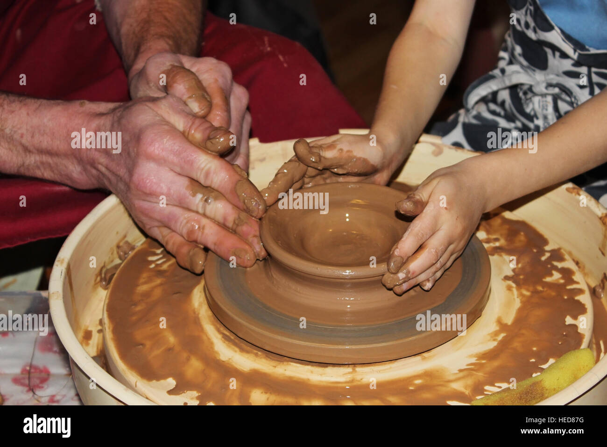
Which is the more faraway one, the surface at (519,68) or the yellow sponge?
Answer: the surface at (519,68)
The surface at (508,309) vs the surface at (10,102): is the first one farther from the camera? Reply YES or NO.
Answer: NO
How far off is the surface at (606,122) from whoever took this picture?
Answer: around 38.9 inches
